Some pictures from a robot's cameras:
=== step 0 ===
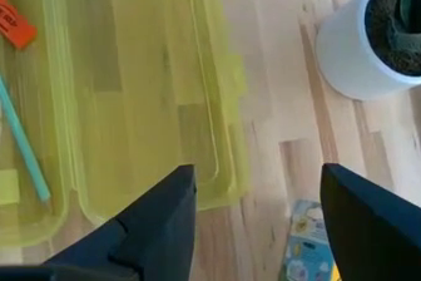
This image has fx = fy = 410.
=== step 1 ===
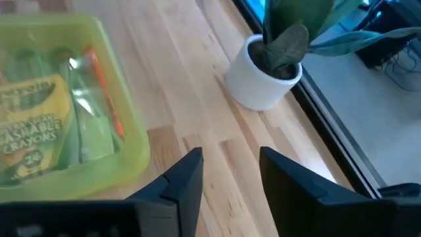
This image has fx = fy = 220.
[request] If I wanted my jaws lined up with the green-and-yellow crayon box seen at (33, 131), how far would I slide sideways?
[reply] My estimate is 6.9 inches left.
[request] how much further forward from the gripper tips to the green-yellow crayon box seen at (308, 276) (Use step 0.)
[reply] 6.1 inches more.
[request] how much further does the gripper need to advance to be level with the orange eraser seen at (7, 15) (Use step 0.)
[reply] The orange eraser seen at (7, 15) is 9.1 inches ahead.
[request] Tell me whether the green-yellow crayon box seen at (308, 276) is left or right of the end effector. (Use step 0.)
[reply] Right, that's it.
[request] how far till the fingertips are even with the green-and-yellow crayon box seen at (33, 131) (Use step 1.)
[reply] That'd be 3.2 inches.
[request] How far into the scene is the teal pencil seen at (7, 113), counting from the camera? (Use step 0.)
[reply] 12.2 inches, roughly.
